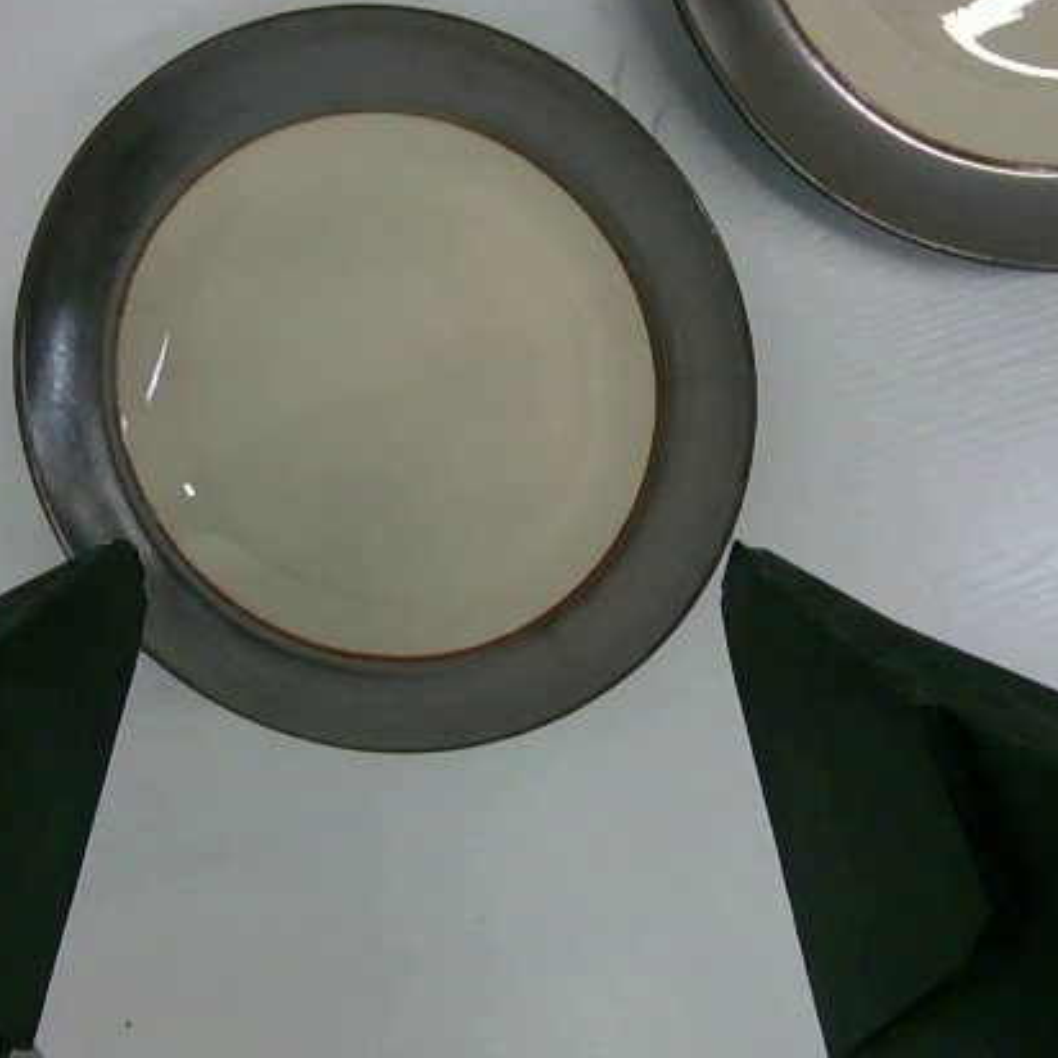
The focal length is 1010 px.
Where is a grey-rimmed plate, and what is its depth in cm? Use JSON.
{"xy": [353, 57], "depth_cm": 27.6}
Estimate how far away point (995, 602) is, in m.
0.31
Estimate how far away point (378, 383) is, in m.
0.32
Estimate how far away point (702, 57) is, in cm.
26.6
